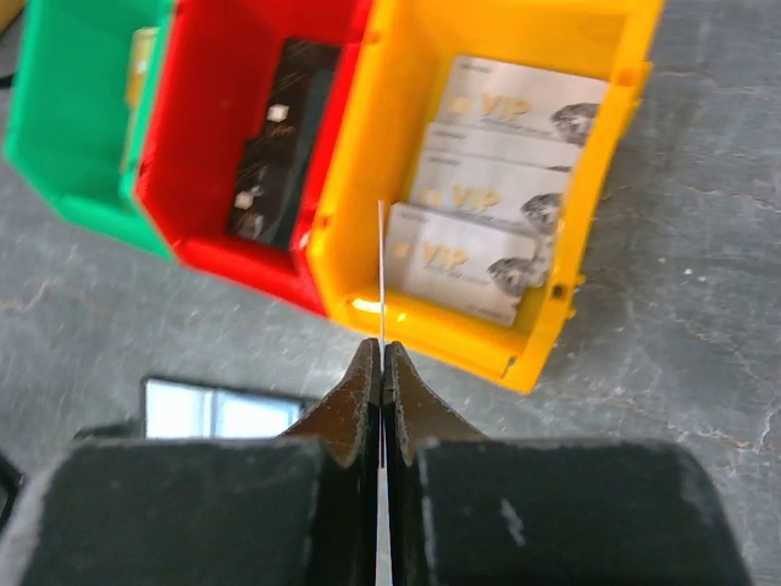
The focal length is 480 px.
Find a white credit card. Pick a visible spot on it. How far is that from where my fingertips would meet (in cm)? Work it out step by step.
Where the fingertips would meet: at (381, 351), depth ≈ 14.9 cm
White credit card: at (489, 94), depth ≈ 26.5 cm
Forward = object depth - fingertip depth = 26.5 - 14.9 = 11.6 cm
Right of the fingertips ≈ 5.9 cm
Down from the fingertips ≈ -12.9 cm
Total distance = sqrt(forward^2 + right^2 + down^2) = sqrt(11.6^2 + 5.9^2 + (-12.9)^2) = 18.3 cm
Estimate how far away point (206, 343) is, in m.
0.356
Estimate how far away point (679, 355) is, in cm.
24.9
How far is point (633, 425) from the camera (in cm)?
25.7
